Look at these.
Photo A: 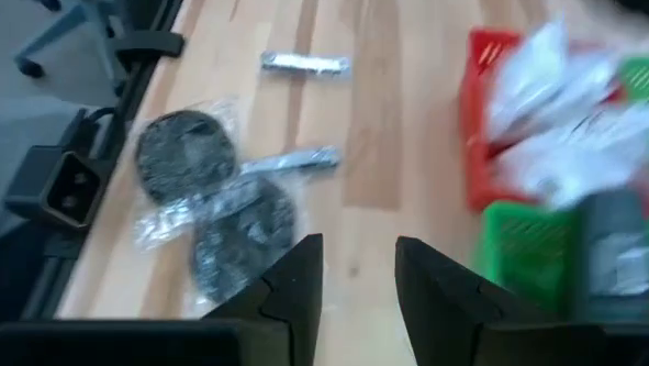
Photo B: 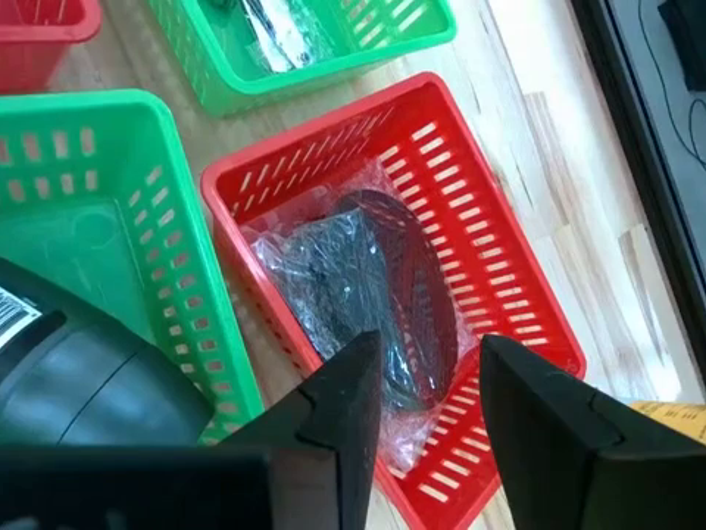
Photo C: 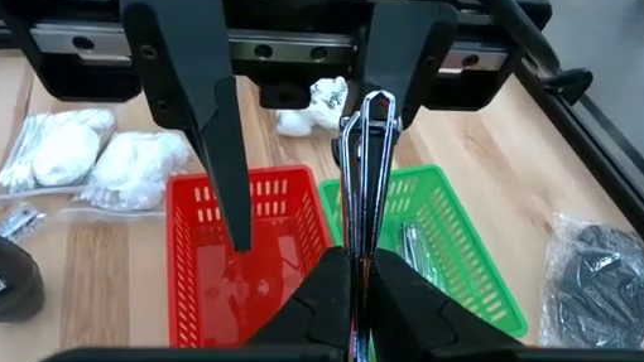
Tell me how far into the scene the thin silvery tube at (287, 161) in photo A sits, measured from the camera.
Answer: 28.4 centimetres
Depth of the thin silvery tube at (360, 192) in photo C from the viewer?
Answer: 10.3 centimetres
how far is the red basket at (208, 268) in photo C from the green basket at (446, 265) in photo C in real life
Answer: 20.4 centimetres
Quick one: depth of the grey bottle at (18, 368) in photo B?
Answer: 13.1 centimetres
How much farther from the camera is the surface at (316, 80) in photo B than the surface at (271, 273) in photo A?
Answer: 10.5 centimetres
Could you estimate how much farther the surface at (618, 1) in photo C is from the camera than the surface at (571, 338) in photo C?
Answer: 240.7 centimetres
